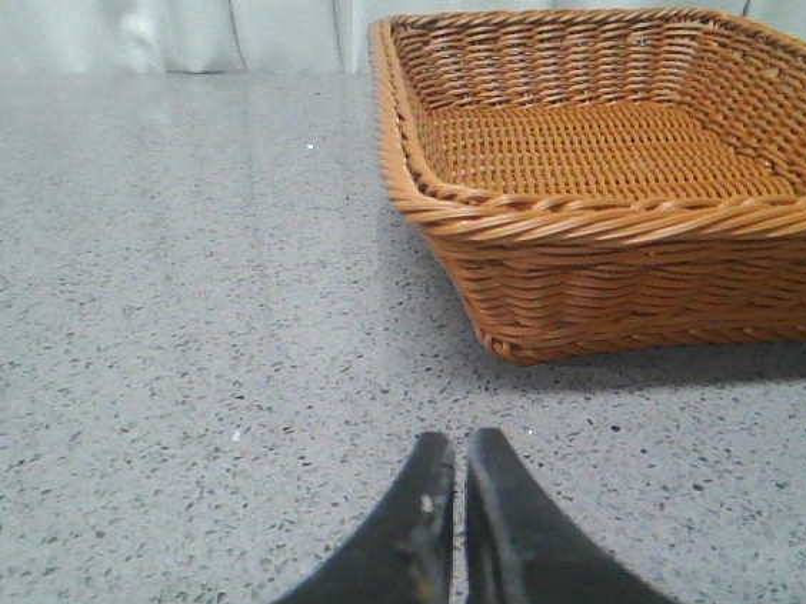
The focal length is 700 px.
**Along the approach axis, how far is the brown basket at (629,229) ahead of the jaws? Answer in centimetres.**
~8.3 cm

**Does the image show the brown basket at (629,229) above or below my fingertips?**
above

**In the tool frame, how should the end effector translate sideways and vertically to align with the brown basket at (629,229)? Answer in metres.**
right 0.046 m, then up 0.028 m

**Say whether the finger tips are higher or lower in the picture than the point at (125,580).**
higher

